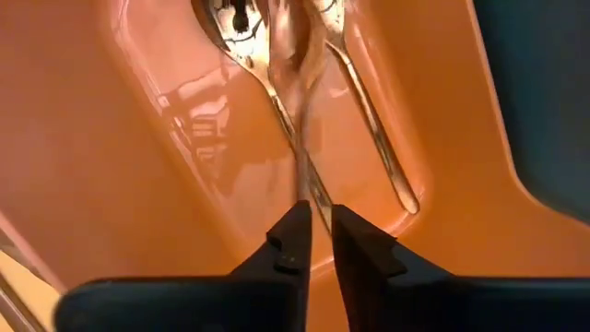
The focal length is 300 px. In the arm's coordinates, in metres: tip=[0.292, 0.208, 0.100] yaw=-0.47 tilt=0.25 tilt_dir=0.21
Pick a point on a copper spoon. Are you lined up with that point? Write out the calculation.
Copper spoon: pixel (277, 101)
Where the gripper would land: (283, 168)
Gap right in the picture ≈ -0.003 m
Gap up in the picture ≈ 0.046 m
Picture right, in the arm's axes = (cos(yaw), sin(yaw)) = (cos(-0.47), sin(-0.47)) = (0.892, -0.453)
Picture up, in the arm's axes = (-sin(yaw), cos(yaw)) = (0.453, 0.892)
Move = gap right × picture right + gap up × picture up = -0.003 × (0.892, -0.453) + 0.046 × (0.453, 0.892) = (0.018, 0.042) m
Target = tip + move = (0.292, 0.208) + (0.018, 0.042) = (0.310, 0.250) m
Distance to move = √(0.018² + 0.042²) = 0.046 m
Lined up (within 0.02 m)? 0.046 ≥ 0.02, so no
